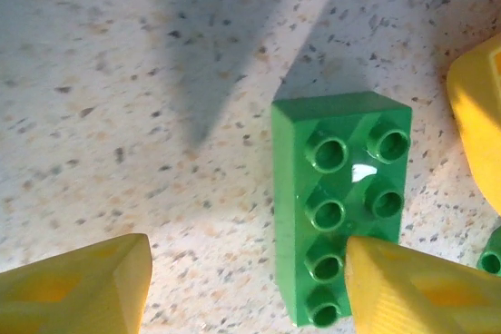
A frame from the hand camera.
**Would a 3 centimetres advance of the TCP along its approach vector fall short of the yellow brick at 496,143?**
nope

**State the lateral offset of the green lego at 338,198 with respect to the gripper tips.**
2 centimetres to the right

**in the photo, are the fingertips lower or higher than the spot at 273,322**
higher

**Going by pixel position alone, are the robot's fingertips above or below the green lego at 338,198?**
below

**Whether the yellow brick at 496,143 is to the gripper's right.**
yep

